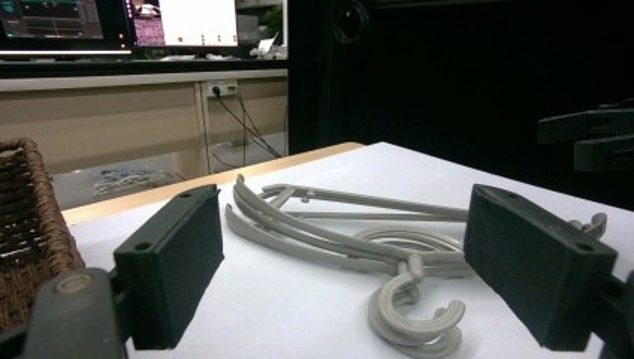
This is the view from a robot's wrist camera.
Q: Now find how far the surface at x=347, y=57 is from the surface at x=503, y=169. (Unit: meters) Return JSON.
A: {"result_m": 0.81}
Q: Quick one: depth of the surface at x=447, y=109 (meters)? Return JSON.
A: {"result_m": 1.12}
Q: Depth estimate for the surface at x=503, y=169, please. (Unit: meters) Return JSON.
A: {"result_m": 1.01}
